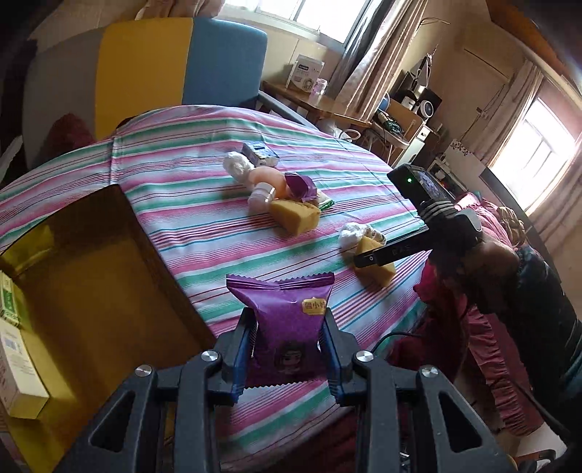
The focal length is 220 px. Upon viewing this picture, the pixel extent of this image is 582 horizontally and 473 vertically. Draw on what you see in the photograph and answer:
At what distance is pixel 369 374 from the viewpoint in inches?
2.61

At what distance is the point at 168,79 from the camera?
0.588m

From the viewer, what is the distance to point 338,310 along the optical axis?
0.285 meters

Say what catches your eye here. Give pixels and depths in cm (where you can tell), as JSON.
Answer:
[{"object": "gold-lined box", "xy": [91, 291]}, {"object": "counter", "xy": [188, 233], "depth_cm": 27.9}, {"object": "purple snack packet", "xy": [287, 320], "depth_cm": 10.1}]

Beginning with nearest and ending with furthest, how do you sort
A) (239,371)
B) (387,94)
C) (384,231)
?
(239,371), (384,231), (387,94)

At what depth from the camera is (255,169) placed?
0.360 m

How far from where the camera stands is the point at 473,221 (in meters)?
0.168

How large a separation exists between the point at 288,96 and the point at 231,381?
124.2cm

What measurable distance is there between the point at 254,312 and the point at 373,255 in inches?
7.98

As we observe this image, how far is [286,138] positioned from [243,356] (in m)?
0.597

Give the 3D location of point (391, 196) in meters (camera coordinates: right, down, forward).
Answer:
(0.311, -0.170, 0.591)

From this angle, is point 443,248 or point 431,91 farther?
point 431,91

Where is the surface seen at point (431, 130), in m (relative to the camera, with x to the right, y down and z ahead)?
(1.580, -1.341, 1.779)

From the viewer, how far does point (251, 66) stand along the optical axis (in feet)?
2.455

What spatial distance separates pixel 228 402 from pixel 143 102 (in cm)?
100.0

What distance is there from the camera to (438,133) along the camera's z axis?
2013 millimetres

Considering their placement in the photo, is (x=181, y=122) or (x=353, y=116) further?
(x=353, y=116)

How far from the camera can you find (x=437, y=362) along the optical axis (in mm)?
220
